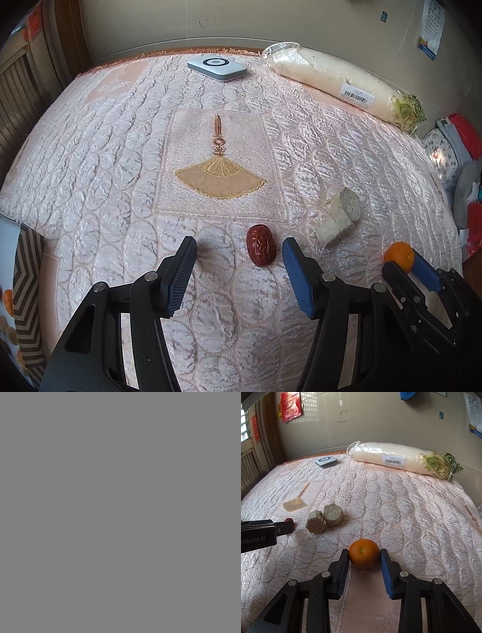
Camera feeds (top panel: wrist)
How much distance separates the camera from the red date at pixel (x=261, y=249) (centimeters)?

About 11.4 cm.

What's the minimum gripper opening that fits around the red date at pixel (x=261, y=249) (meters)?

About 0.019 m.

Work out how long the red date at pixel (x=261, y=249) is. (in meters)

About 0.029 m.

